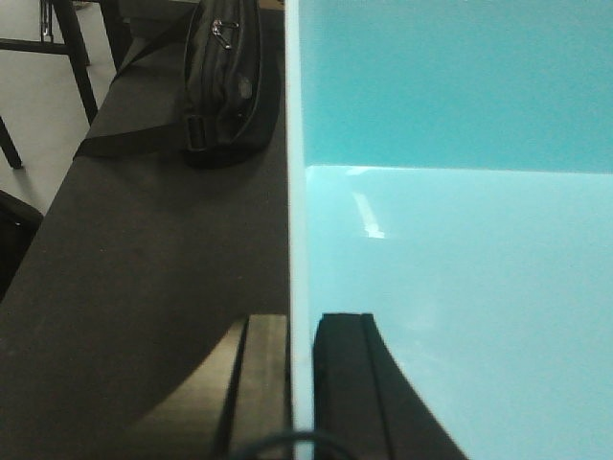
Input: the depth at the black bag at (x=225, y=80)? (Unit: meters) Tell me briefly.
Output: The black bag at (x=225, y=80) sits 0.601 m from the camera.
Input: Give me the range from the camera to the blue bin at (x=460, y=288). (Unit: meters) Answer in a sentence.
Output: Seen from the camera, the blue bin at (x=460, y=288) lies at a depth of 0.212 m.
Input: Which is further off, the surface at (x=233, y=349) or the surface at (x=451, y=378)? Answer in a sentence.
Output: Checking the surface at (x=233, y=349) against the surface at (x=451, y=378), the farther from the camera turns out to be the surface at (x=451, y=378).
